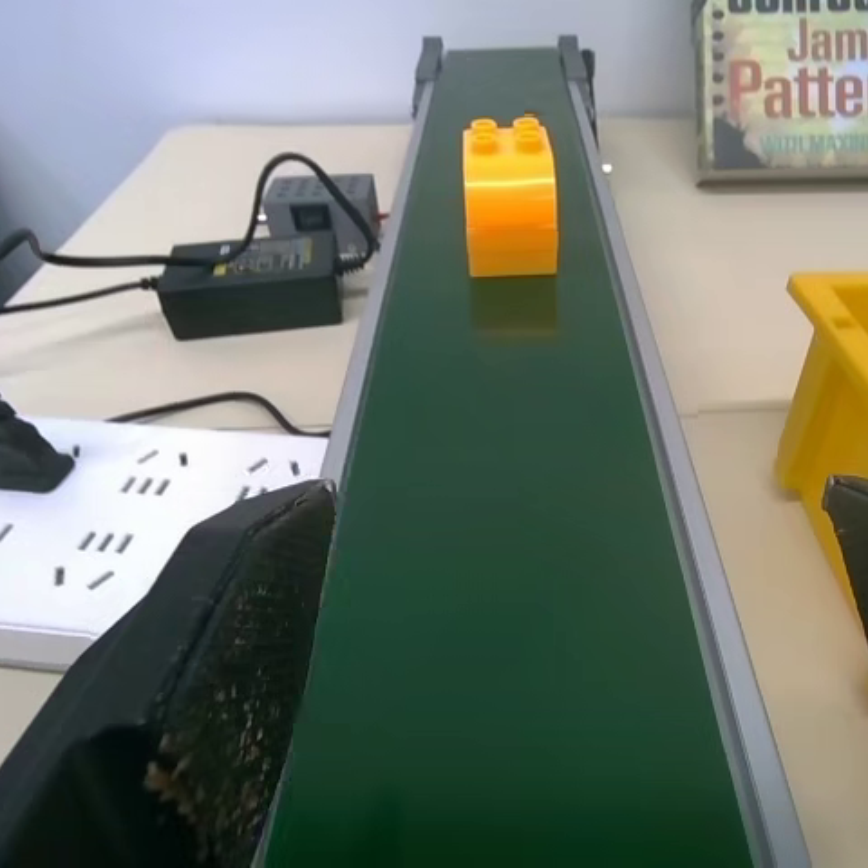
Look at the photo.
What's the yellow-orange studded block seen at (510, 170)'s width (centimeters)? approximately 3.2 cm
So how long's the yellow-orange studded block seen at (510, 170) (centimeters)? approximately 5.7 cm
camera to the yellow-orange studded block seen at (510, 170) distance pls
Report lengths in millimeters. approximately 250 mm
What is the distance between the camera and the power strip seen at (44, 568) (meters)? approximately 0.224 m
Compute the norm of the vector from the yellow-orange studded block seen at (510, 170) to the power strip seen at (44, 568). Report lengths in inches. approximately 7.9 in
